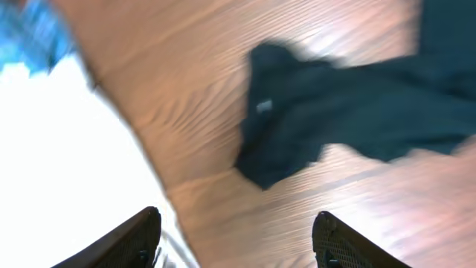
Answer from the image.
Seen from the camera, the T-shirt at [349, 118] lies at a depth of 30.9 cm.
The gripper is lined up with the denim at [27, 37] once it moves 30.6 cm to the left and 4.6 cm up.
The lateral offset of the shorts at [297, 112] from the gripper fingertips is 7.8 cm to the right.
